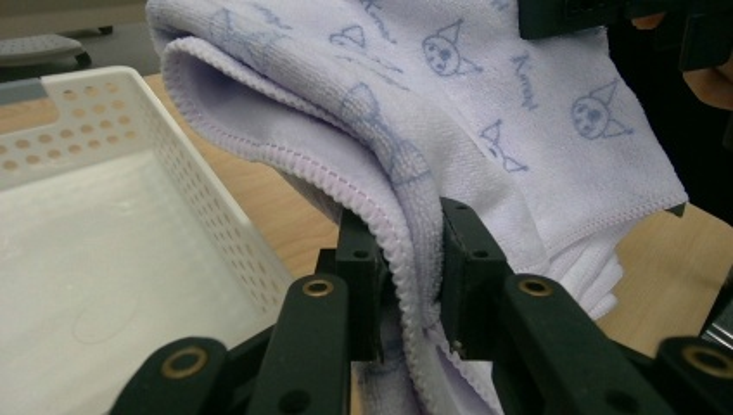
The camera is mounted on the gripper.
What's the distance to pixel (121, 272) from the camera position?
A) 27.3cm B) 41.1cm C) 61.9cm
A) 27.3cm
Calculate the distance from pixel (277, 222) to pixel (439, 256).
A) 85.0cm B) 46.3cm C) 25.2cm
C) 25.2cm
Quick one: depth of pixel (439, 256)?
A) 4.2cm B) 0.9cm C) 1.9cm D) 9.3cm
D) 9.3cm
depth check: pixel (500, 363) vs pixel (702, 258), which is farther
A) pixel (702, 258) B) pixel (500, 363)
A) pixel (702, 258)
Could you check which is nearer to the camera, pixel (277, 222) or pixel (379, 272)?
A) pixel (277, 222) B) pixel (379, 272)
B) pixel (379, 272)
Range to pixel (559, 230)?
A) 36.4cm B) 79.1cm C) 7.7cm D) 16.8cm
D) 16.8cm
